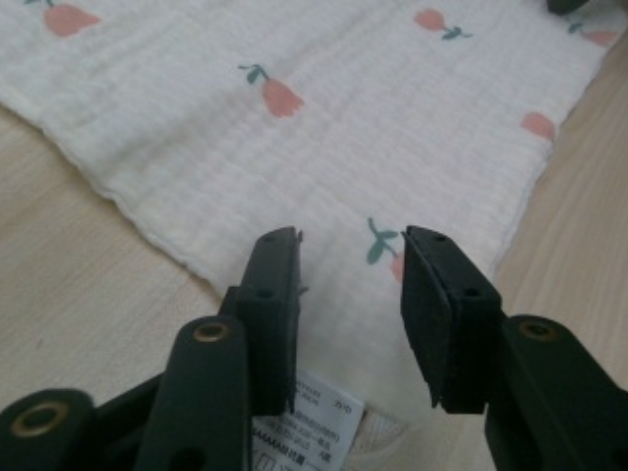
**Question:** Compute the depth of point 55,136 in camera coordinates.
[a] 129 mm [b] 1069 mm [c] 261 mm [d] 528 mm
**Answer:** a

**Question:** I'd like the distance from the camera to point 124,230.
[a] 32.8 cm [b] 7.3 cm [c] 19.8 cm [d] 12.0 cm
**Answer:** d

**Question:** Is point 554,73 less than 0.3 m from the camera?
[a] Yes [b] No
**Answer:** a

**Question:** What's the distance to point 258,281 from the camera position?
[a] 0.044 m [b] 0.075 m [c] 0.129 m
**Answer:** b

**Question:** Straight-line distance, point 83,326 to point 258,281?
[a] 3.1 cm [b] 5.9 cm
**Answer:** b

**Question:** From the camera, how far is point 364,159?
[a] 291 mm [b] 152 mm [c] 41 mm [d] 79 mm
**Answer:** b

